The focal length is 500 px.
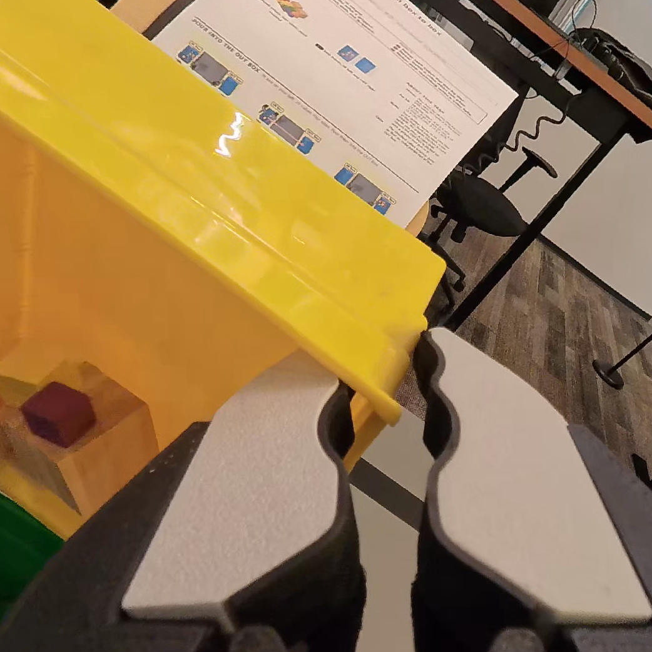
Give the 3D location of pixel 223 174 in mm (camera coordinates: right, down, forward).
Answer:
(-24, -36, 132)

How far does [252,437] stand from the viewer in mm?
90

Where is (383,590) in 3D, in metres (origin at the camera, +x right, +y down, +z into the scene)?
(0.063, 0.283, 0.510)

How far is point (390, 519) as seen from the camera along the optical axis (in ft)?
1.923

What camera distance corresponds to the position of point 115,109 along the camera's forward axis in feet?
0.427

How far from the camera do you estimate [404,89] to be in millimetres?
535

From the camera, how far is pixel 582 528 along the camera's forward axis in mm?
67

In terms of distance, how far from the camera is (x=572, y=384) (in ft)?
8.913

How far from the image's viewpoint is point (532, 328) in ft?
9.824

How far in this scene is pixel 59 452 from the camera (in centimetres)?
23.0

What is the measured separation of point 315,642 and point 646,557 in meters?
0.448

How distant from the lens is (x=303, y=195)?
0.143 m

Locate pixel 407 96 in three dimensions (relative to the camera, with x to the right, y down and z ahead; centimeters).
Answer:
(8.8, -23.2, 53.3)
